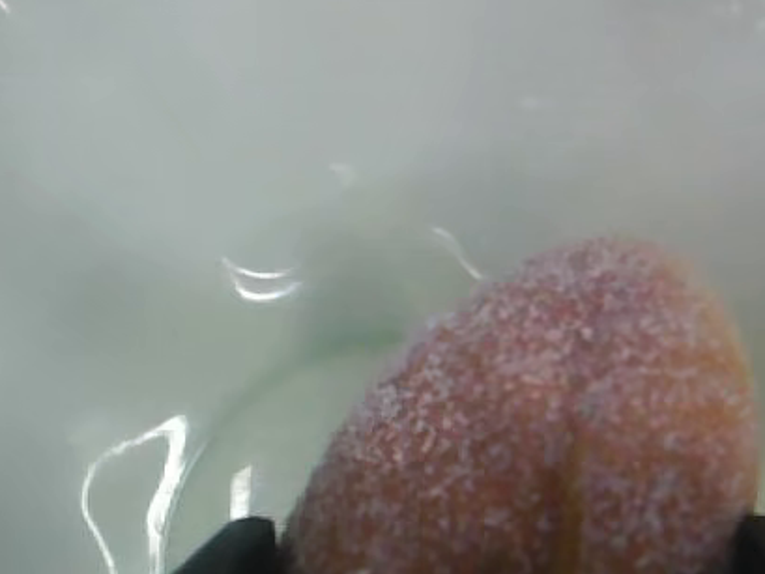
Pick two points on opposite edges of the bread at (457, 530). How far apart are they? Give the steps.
True size ≈ 5.1 cm
Edges: (294, 510), (727, 564)
Apparent size = √((727 − 294)² + (564 − 510)²) = 436 px
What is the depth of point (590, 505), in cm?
9.9
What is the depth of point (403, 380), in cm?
10.9
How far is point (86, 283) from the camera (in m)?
0.159
